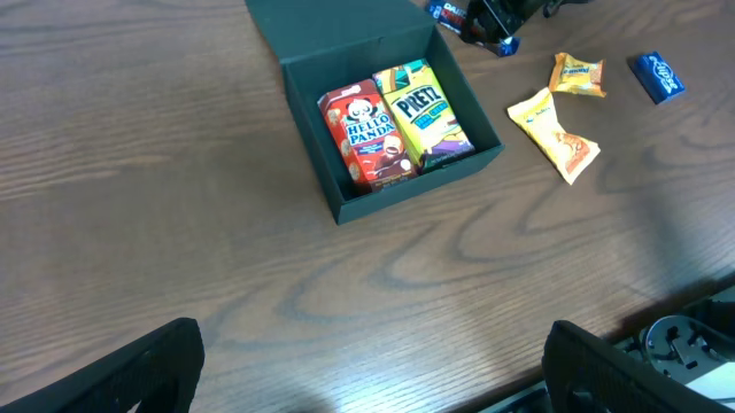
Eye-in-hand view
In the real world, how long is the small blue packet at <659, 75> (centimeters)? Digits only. 8.2
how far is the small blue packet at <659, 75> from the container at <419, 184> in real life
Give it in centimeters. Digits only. 43.5
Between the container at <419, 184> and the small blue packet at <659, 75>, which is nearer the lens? container
